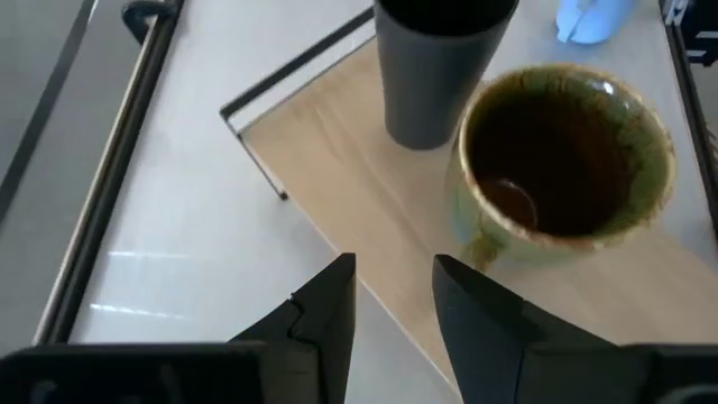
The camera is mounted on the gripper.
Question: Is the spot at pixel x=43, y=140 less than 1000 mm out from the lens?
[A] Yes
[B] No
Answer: [B]

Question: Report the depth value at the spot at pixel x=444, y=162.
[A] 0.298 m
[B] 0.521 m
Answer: [A]

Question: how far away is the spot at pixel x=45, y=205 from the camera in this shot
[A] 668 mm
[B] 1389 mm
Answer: [B]

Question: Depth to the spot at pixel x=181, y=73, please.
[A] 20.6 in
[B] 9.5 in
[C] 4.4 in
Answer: [A]

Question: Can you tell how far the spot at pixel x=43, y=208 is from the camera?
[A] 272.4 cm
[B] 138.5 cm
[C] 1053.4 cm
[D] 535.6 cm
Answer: [B]

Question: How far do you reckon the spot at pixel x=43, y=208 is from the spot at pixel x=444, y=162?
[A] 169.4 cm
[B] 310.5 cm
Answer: [A]

